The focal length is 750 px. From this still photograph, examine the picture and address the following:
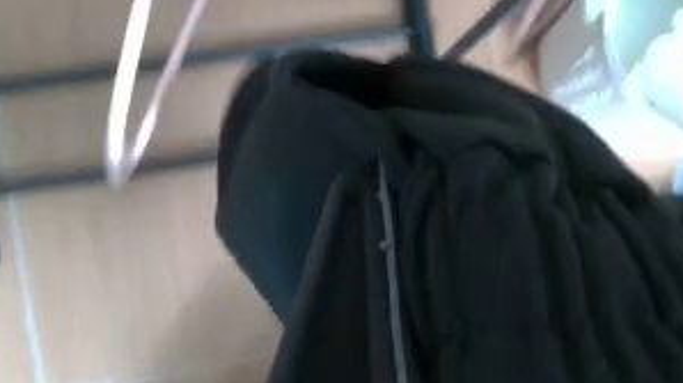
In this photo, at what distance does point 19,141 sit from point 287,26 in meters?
0.471

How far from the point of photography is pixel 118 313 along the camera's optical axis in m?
1.204

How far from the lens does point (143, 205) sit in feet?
4.015

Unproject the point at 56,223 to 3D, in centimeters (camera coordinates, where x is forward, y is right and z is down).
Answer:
(120.5, -45.6, 5.2)

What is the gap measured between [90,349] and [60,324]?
0.062 metres

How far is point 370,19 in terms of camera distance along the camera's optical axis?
4.228 ft

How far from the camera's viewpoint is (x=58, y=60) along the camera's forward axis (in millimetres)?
1222

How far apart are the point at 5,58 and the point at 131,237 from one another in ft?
1.145

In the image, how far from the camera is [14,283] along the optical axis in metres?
1.189

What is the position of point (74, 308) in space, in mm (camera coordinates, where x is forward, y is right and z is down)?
(1197, -426, 187)

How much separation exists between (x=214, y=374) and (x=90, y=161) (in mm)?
398

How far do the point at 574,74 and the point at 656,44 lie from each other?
0.577 ft

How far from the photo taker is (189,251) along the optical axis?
4.024 feet

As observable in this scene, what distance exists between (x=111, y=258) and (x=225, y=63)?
0.369 meters

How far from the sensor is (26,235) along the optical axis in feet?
3.931

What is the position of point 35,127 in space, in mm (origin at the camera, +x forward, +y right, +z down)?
(1212, -491, -102)

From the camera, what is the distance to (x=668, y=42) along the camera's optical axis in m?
1.162

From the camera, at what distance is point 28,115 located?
1213 mm
